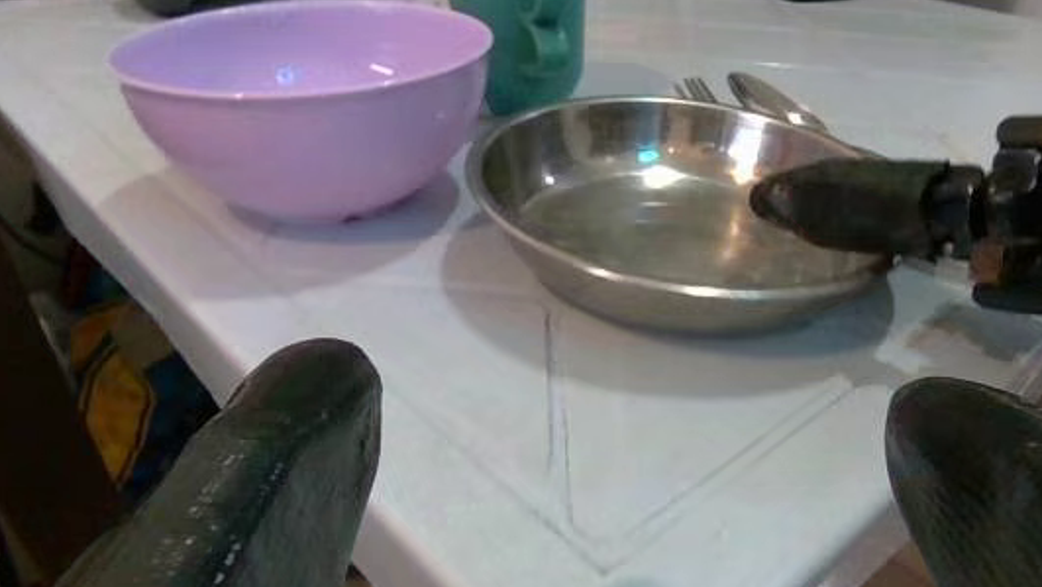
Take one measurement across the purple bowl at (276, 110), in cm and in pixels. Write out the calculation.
Actual size ≈ 12.1 cm
Endpoints: (132, 110), (477, 110)
Size in pixels = 477 - 132 = 345 px
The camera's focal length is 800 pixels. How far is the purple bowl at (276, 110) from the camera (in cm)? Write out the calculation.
Depth = focal length * actual size / size in pixels = 800 * 12.1 / 345 = 28.1 cm
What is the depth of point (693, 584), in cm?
18.1
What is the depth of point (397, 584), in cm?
21.1
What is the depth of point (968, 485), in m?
0.082
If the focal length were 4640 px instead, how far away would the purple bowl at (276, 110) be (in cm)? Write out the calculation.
Depth = focal length * actual size / size in pixels = 4640 * 12.1 / 345 = 162.7 cm
